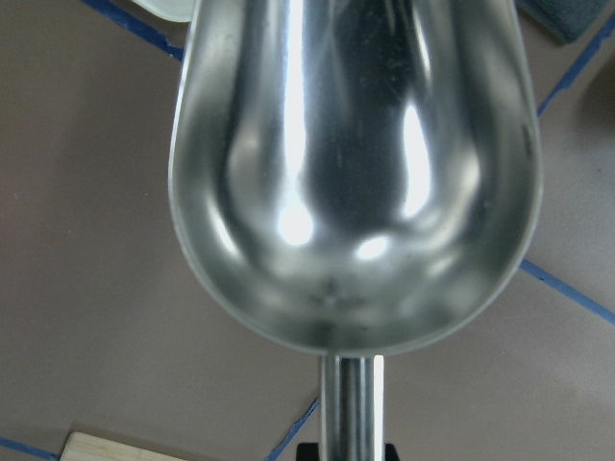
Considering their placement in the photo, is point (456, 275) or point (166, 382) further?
point (166, 382)

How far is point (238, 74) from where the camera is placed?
128 mm

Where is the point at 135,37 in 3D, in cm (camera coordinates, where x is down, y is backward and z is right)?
(-13.0, -30.2, -11.7)

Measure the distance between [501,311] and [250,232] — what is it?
14.36 inches

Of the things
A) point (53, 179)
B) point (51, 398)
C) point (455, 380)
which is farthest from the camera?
point (455, 380)

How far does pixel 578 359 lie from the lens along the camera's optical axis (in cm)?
45.7

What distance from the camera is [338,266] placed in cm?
12.5

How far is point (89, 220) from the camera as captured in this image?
0.347 metres

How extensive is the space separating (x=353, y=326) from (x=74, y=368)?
369 millimetres

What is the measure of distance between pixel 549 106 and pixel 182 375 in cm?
39.1

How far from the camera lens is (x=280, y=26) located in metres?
0.125

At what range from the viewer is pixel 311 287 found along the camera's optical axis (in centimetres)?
12.6

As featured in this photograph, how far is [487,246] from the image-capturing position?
0.128m

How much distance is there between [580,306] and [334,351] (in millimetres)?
407

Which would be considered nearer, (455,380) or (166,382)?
(166,382)

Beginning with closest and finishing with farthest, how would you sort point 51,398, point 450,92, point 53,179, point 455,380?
1. point 450,92
2. point 53,179
3. point 51,398
4. point 455,380

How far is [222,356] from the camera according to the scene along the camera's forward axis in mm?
411

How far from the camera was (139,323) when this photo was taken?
388 mm

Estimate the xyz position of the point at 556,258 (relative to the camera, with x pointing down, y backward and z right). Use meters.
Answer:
(0.027, -0.406, 0.227)

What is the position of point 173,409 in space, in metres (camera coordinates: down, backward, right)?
(0.174, -0.428, -0.130)

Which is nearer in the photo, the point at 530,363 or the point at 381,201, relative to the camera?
the point at 381,201

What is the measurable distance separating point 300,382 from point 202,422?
0.105 metres

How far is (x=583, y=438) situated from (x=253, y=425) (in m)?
0.376
